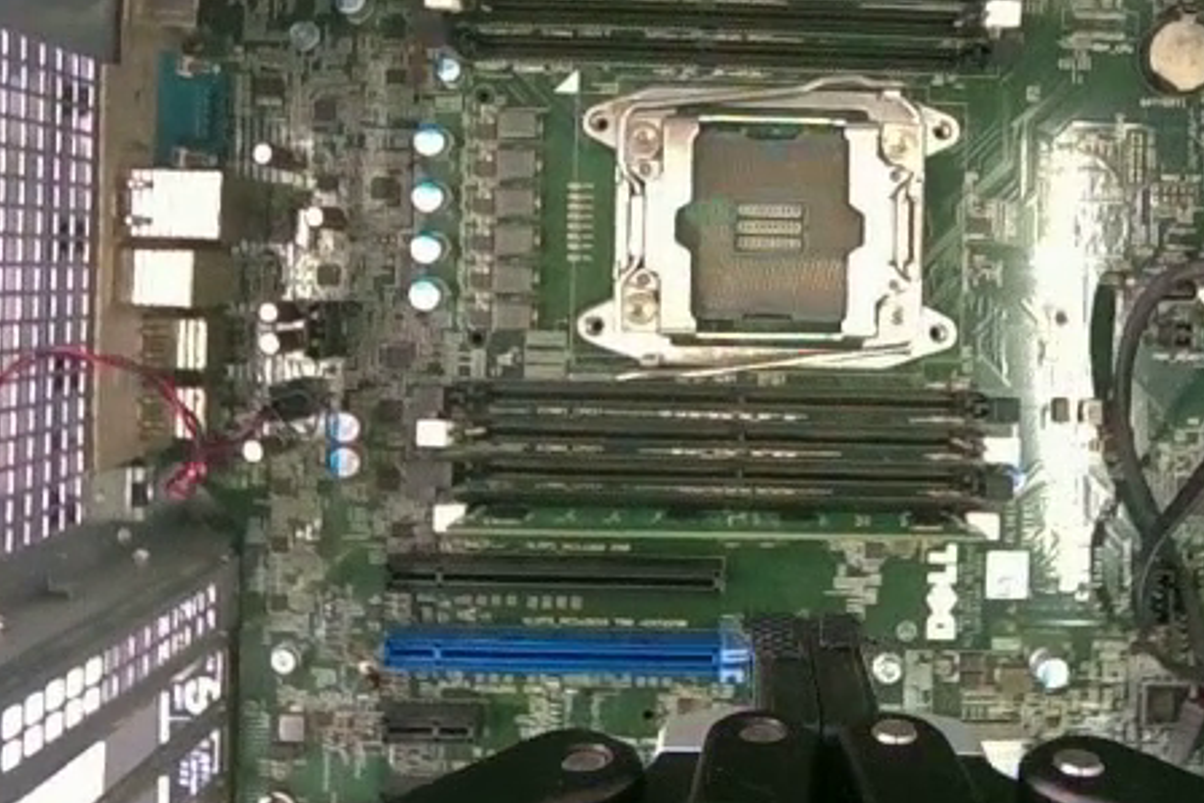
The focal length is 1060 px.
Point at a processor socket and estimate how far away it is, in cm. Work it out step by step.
Location: (769, 205)
Endpoints: (616, 222), (920, 222)
Size in pixels = 920 - 616 = 304 px
Real size ≈ 8.3 cm
Depth = focal length * real size / size in pixels = 1060 * 8.3 / 304 = 28.9 cm
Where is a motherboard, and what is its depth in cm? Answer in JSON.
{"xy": [651, 315], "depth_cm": 28.9}
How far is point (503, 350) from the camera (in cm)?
29.2
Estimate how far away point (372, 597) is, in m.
0.29
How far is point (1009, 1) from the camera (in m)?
0.28
